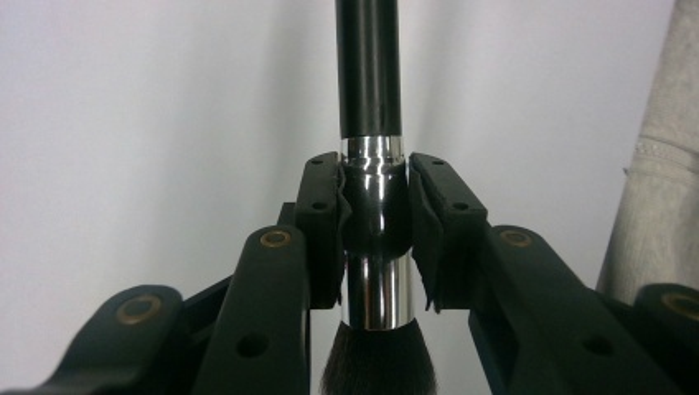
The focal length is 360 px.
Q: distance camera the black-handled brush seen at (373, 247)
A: Approx. 0.093 metres.
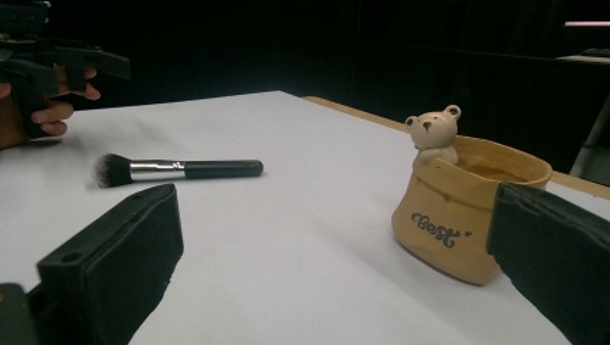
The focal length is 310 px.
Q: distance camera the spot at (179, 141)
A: Approx. 0.417 metres.
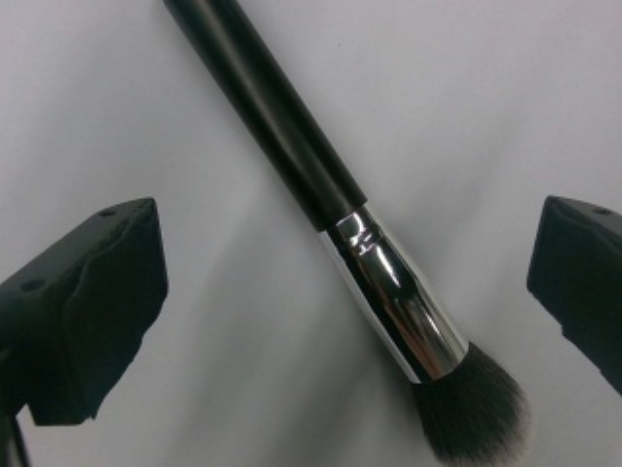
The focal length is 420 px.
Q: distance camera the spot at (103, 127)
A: Approx. 0.122 metres.
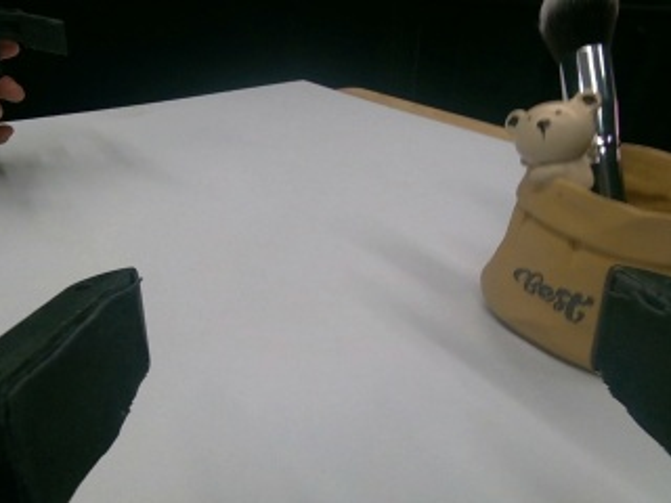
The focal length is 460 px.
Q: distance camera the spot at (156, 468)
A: Approx. 0.153 metres.
